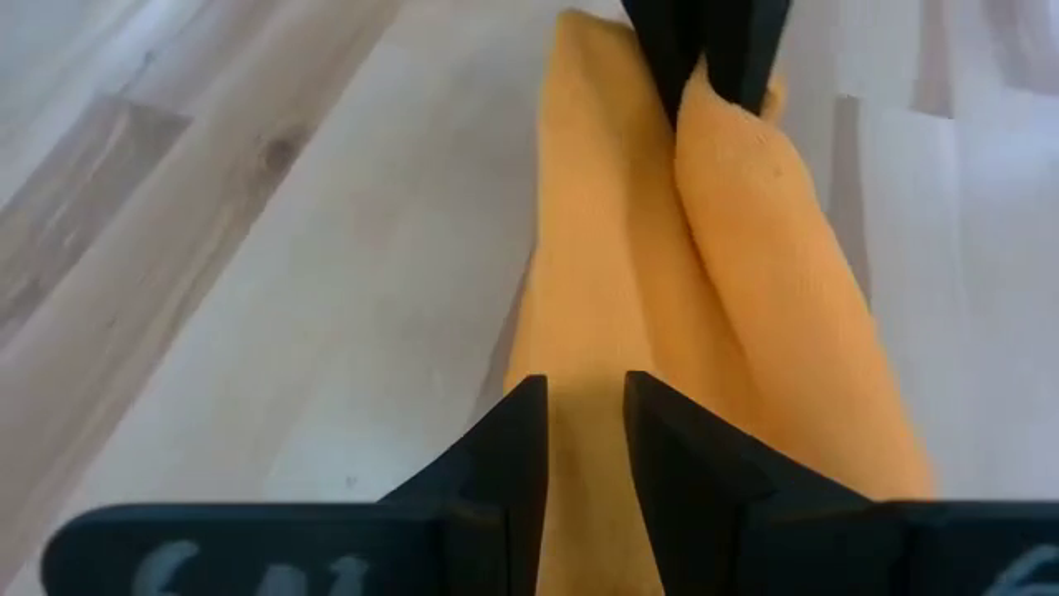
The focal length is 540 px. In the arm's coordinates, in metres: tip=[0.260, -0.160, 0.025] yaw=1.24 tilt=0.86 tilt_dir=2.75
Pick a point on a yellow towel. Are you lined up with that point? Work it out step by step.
Yellow towel: at (692, 287)
Spot straight below the gripper: (583, 396)
Error right in the picture: about 0.030 m
Error up in the picture: about 0.033 m
Picture right, in the arm's axes = (cos(yaw), sin(yaw)) = (cos(1.24), sin(1.24)) = (0.325, 0.946)
Picture up, in the arm's axes = (-sin(yaw), cos(yaw)) = (-0.946, 0.325)
Move = error right * picture right + error up * picture up = 0.030 * (0.325, 0.946) + 0.033 * (-0.946, 0.325) = (-0.021, 0.039) m
Target = tip + move = (0.260, -0.160) + (-0.021, 0.039) = (0.239, -0.121) m
Length of the move = sqrt((-0.021)^2 + 0.039^2) = 0.044 m
Lined up (within 0.02 m)? 0.044 >= 0.02, so no
